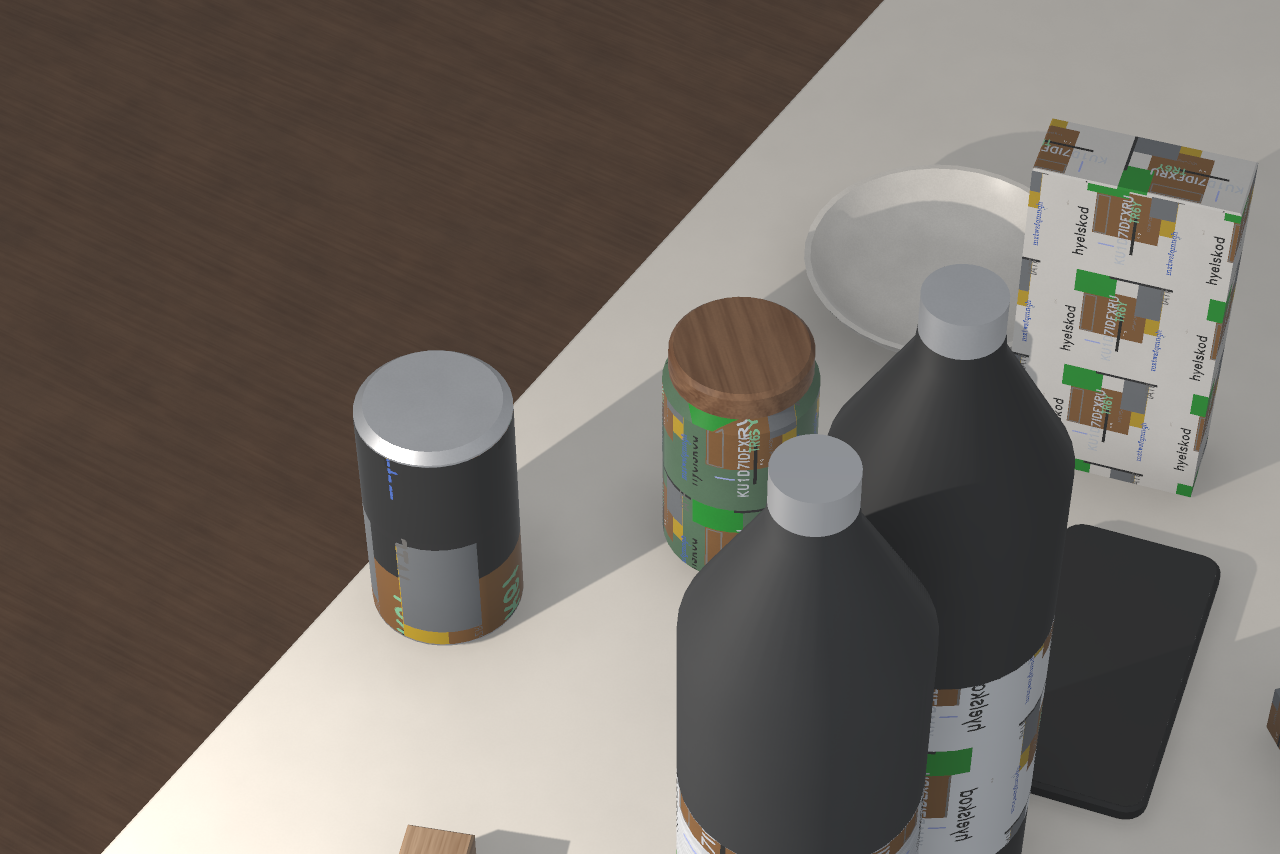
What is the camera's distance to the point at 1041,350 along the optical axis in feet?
4.408

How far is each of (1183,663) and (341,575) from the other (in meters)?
1.336

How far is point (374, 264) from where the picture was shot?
280.7 centimetres

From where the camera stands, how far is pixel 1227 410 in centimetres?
141.5

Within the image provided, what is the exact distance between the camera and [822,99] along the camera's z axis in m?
1.569

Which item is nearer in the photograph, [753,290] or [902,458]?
[902,458]

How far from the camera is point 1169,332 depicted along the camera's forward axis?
1.310 meters

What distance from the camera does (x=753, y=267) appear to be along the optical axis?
1.483 metres

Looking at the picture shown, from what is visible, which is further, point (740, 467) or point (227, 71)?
point (227, 71)

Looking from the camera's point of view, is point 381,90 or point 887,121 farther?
point 381,90

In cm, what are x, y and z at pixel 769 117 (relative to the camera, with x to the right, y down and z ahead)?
(12.5, -29.8, 294.3)

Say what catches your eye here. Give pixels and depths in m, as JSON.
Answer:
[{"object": "can", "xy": [440, 496], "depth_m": 1.247}, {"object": "jar", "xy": [730, 416], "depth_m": 1.268}]

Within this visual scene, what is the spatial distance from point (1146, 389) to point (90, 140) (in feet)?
5.828

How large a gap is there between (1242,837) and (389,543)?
0.372 m

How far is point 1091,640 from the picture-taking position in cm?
131.0

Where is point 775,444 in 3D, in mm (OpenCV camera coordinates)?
(57, 7, 1280)

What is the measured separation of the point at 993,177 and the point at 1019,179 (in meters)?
0.042

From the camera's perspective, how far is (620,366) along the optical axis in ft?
4.717
